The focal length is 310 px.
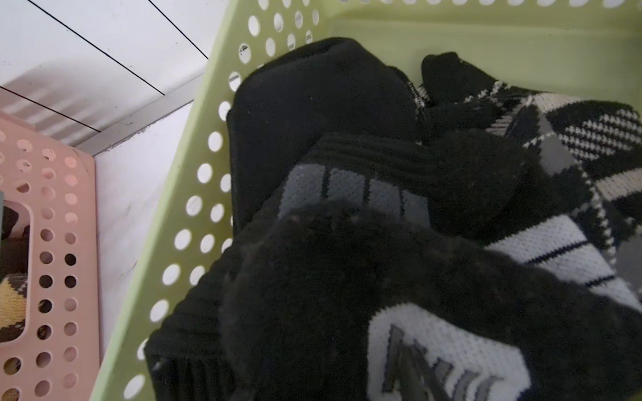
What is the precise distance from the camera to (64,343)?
8.41 inches

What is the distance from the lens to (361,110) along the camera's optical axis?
14.1 cm

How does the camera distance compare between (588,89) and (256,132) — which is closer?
(256,132)

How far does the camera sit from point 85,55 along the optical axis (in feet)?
0.774

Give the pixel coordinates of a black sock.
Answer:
[314,288]

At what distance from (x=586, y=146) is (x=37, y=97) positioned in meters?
0.368

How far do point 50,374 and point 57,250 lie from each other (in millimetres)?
73

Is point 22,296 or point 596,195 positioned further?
point 22,296

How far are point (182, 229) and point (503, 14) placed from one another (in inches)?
8.00

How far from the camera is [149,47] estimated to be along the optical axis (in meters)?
0.243

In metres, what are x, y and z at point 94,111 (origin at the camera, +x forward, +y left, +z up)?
(0.282, 0.197, 0.073)

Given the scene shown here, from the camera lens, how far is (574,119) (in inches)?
5.45

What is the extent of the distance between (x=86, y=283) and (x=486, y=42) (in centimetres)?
31.4

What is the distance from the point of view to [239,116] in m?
0.144

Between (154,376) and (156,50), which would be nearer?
(154,376)

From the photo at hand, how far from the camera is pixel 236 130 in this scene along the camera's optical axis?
0.469 ft

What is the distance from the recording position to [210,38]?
0.250m

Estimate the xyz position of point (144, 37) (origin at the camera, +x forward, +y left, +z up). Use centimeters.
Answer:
(23.5, 13.0, 11.3)
